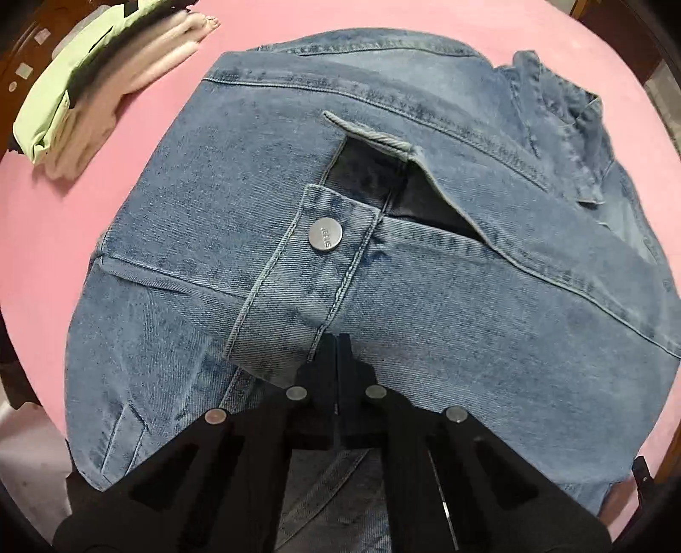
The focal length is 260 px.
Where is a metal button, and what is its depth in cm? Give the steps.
Pixel: (326, 234)
Endpoints: (312, 247), (337, 221)
Apparent size = √((337 - 312)² + (247 - 221)²) = 36 px
True size ≈ 1.7 cm
Depth = focal length × true size / apparent size = 260 × 1.7 / 36 = 12.3 cm
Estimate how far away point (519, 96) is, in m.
0.157
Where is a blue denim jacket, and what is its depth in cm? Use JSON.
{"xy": [213, 238], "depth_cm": 12.5}
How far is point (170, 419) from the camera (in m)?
0.106
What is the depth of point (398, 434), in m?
0.061
